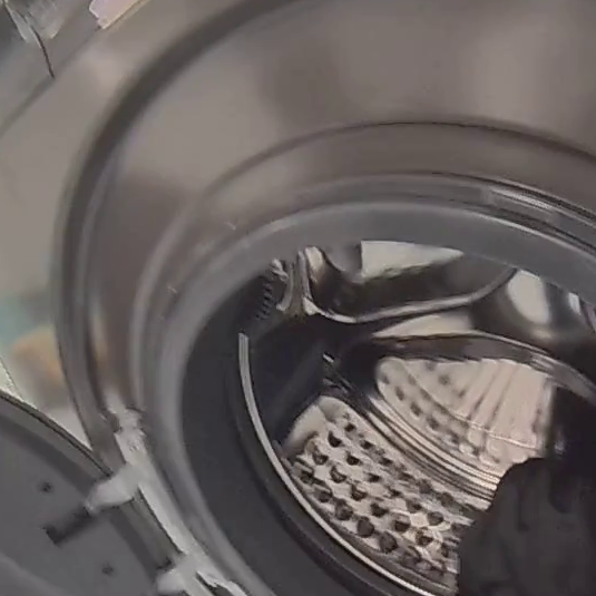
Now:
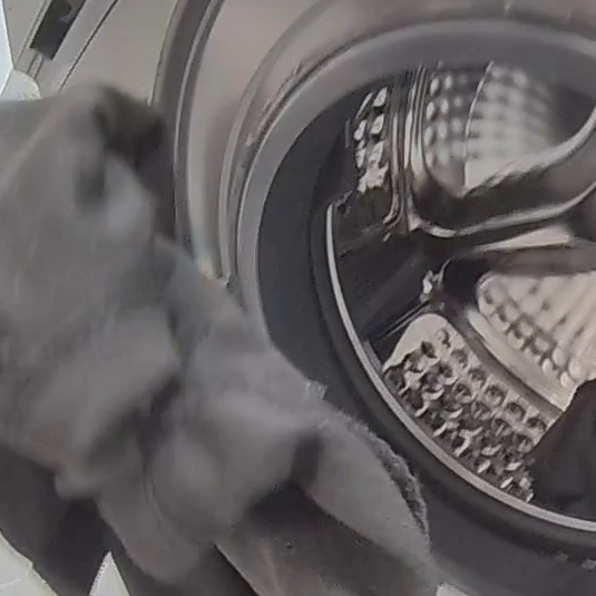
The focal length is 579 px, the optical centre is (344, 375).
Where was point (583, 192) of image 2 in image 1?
[486, 287]
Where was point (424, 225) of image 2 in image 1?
[324, 312]
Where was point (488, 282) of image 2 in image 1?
[387, 364]
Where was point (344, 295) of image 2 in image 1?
[257, 406]
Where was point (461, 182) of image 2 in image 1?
[358, 269]
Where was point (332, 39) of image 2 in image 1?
[266, 195]
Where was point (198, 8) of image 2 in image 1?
[109, 141]
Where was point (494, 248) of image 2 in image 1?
[393, 334]
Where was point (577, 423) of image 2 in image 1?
[498, 517]
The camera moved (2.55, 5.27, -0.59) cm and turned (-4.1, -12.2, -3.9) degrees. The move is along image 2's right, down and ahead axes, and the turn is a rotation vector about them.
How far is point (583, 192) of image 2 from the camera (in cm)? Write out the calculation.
Same point in image 1: (486, 287)
Lens distortion: too large to triangulate
Depth by eye ~ 45.4 cm
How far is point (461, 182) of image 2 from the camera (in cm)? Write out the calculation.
Same point in image 1: (358, 269)
Lens distortion: too large to triangulate
Depth by eye ~ 55.3 cm
